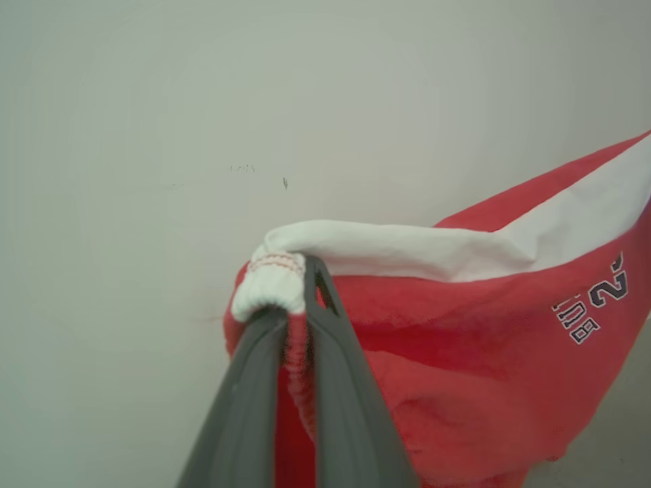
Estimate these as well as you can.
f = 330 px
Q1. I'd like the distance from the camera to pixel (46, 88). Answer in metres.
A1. 0.170 metres

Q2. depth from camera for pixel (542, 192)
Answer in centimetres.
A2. 23.4 centimetres

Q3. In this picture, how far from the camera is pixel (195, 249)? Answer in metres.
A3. 0.240 metres

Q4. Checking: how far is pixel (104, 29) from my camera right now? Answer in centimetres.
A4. 17.6 centimetres

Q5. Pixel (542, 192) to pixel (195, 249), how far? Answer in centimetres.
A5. 24.6 centimetres

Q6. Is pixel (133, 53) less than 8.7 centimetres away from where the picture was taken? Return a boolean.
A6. false

